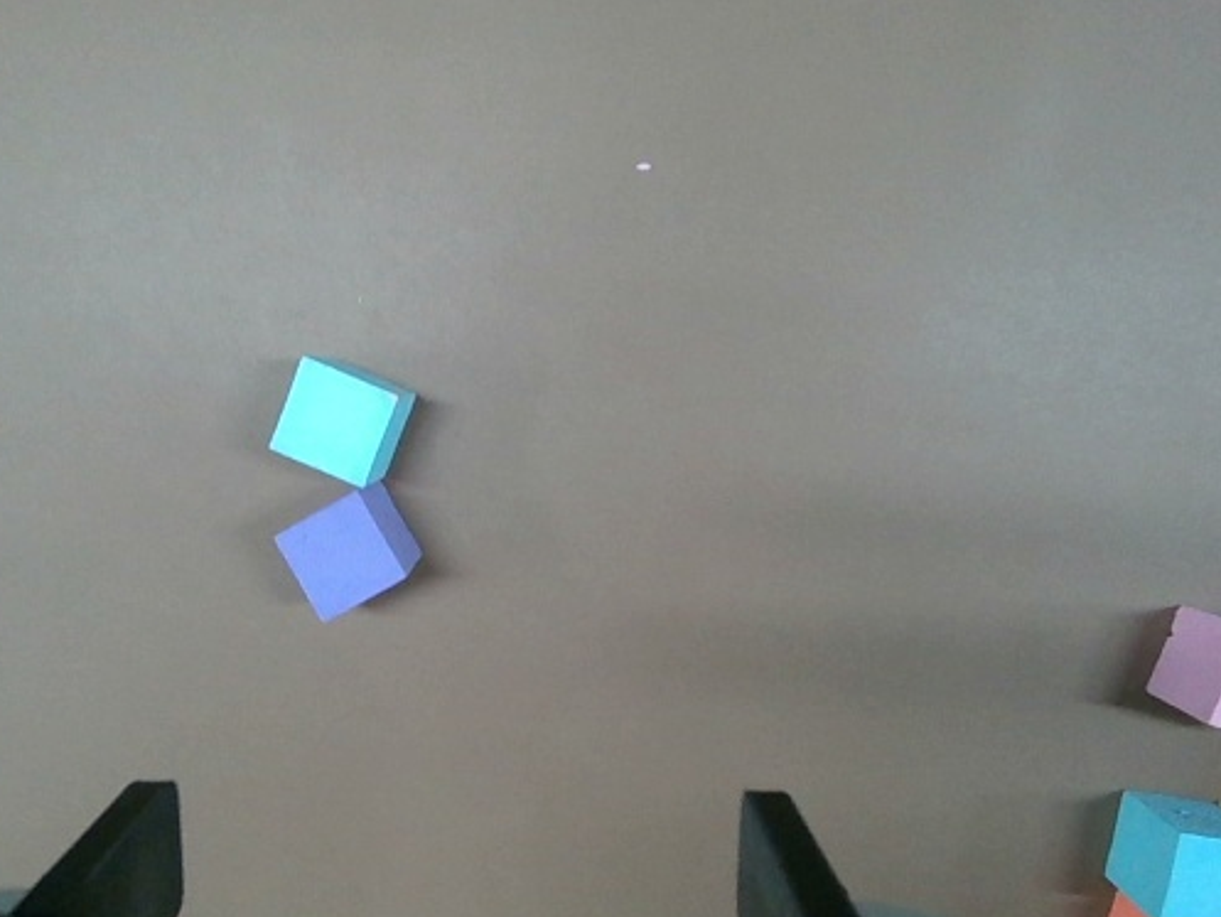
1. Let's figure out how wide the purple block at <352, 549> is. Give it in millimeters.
73 mm
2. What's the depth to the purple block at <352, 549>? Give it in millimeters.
564 mm
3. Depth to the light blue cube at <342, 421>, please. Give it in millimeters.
559 mm
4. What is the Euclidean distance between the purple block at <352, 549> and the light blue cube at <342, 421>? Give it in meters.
0.076 m
